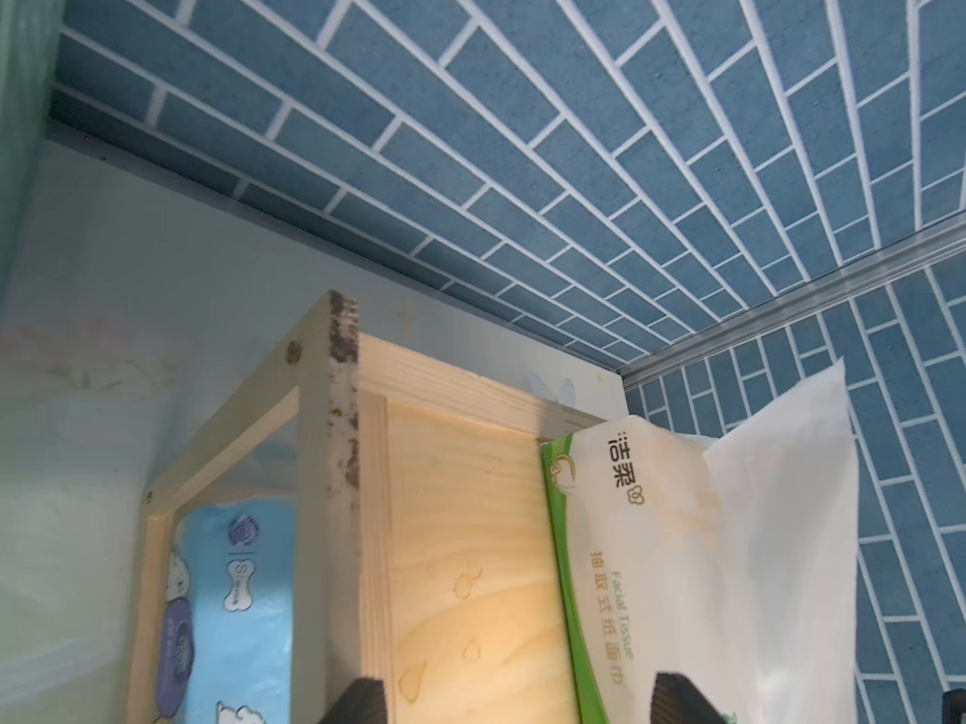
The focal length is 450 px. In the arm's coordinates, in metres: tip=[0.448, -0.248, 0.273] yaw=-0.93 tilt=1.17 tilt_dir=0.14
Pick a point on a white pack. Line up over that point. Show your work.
White pack: at (648, 545)
Spot straight below the gripper: (401, 680)
Error right in the picture ≈ 0.068 m
Error up in the picture ≈ 0.038 m
Picture right, in the arm's axes = (cos(yaw), sin(yaw)) = (cos(-0.93), sin(-0.93)) = (0.598, -0.802)
Picture up, in the arm's axes = (-sin(yaw), cos(yaw)) = (0.802, 0.598)
Move = error right * picture right + error up * picture up = 0.068 * (0.598, -0.802) + 0.038 * (0.802, 0.598) = (0.071, -0.032) m
Goal = tip + move = (0.448, -0.248) + (0.071, -0.032) = (0.519, -0.280) m
Distance to move = sqrt(0.071^2 + (-0.032)^2) = 0.078 m
Already lined up (within 0.02 m)? 0.078 >= 0.02, so no
